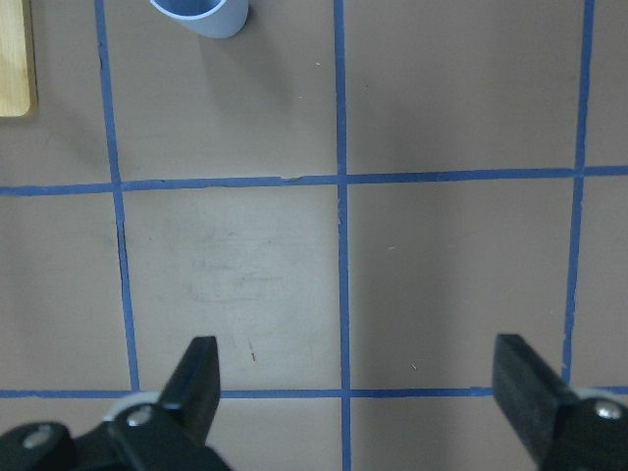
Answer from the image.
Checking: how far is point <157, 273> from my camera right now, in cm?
It's 49.7 cm away.
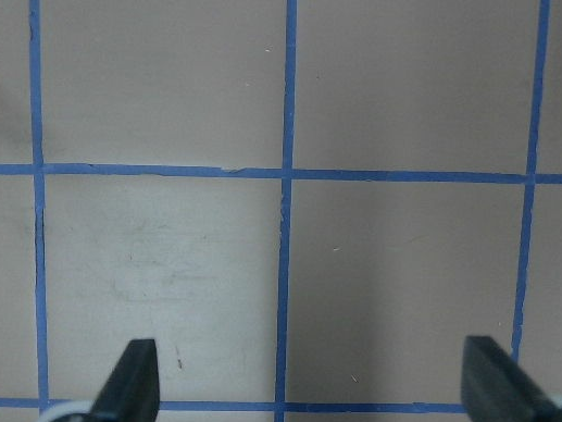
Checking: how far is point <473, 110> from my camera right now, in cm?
It's 50.4 cm away.
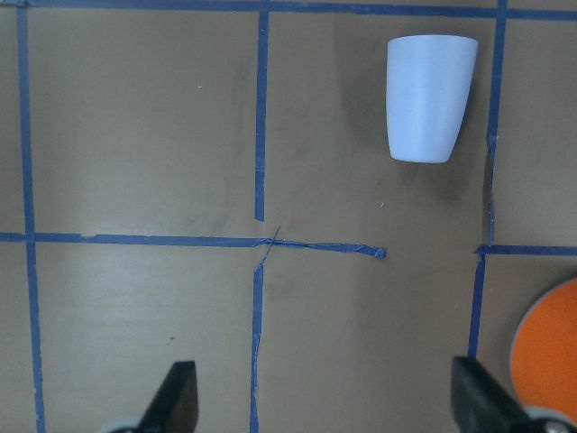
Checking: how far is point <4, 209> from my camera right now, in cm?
It's 44.2 cm away.
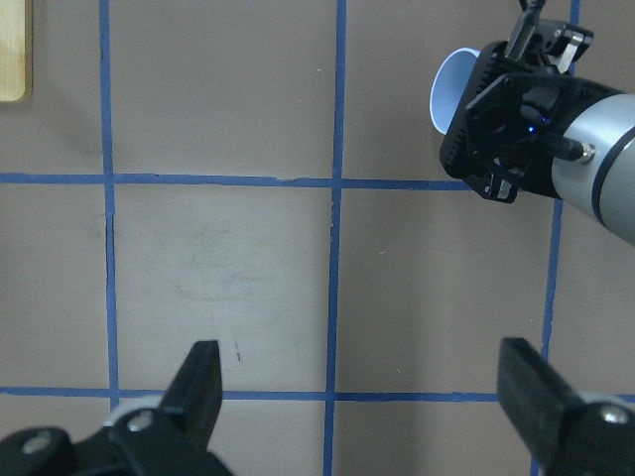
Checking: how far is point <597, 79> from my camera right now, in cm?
It's 49.4 cm away.
